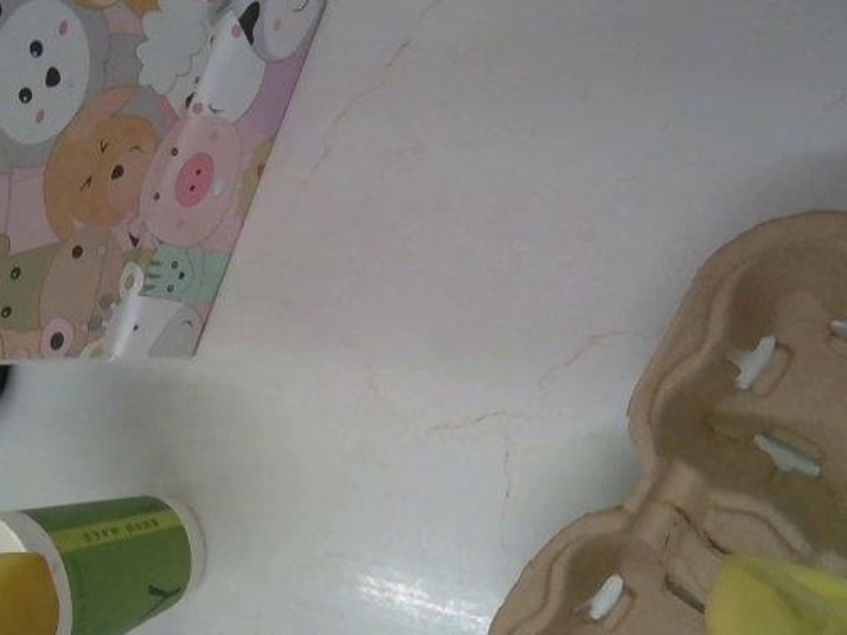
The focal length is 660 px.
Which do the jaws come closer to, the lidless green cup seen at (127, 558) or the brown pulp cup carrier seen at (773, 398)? The brown pulp cup carrier.
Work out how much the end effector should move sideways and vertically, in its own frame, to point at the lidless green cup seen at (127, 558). Left: 0.125 m; down: 0.167 m.
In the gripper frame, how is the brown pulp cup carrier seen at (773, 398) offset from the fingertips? Right: 0.141 m; down: 0.048 m; forward: 0.135 m.
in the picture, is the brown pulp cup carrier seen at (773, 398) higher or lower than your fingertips Higher.
